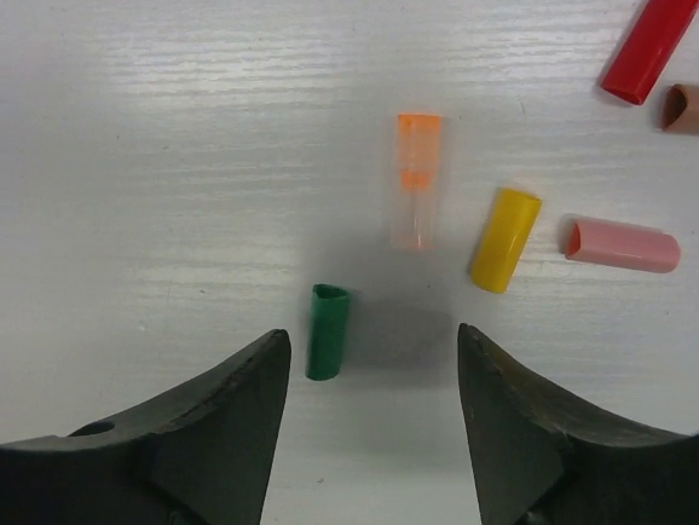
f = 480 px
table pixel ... (x=145, y=166)
